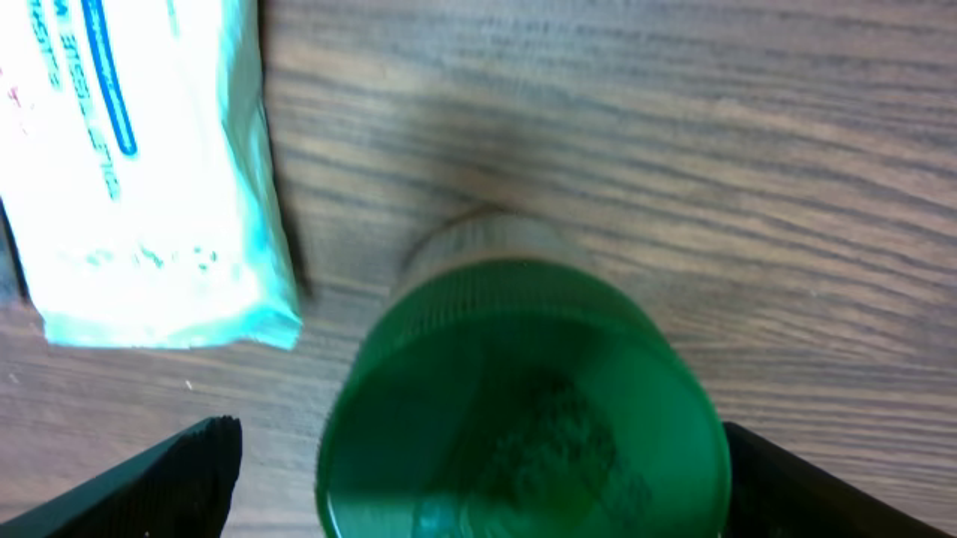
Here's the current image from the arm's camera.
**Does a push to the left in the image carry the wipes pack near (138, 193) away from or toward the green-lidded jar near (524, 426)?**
away from

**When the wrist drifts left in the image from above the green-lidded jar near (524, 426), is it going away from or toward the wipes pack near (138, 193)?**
toward

